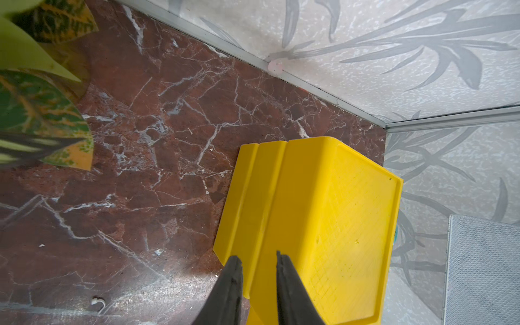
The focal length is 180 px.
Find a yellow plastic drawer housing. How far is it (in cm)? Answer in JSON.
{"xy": [313, 200], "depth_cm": 18.6}
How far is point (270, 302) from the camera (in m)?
0.193
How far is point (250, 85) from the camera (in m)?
0.394
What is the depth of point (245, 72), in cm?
38.7
